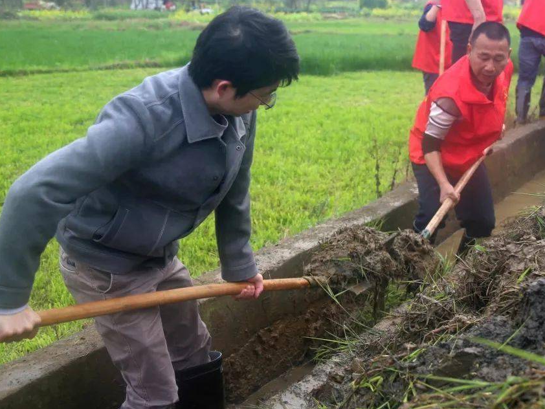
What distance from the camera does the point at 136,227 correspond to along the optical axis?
213cm

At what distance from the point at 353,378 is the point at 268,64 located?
3.49ft

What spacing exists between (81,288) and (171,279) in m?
0.36

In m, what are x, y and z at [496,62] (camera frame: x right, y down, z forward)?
(1.20, -0.76, 3.55)

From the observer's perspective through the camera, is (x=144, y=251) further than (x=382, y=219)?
No

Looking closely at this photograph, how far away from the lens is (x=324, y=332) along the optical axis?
3.51m

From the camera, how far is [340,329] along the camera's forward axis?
3.41 m

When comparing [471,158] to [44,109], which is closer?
[471,158]

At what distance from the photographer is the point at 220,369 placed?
8.87 ft

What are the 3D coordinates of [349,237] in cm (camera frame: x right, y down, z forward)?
(39, 17, 342)

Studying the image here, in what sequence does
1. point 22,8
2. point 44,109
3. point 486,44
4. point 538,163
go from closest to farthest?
1. point 486,44
2. point 538,163
3. point 44,109
4. point 22,8

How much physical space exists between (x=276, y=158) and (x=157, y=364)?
3.84 m

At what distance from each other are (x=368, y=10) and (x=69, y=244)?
144 feet

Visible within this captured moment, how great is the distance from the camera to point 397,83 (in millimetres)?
11824

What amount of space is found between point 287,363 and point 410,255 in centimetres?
85

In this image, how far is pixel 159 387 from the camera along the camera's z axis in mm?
2312

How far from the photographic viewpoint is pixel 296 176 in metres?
5.47

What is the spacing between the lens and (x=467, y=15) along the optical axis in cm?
526

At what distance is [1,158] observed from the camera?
5846 mm

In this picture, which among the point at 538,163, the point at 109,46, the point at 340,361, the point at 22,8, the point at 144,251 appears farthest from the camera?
the point at 22,8

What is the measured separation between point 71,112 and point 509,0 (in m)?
56.1

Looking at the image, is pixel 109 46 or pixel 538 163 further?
pixel 109 46

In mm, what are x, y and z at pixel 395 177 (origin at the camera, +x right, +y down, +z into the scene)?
(964, -211, 5229)
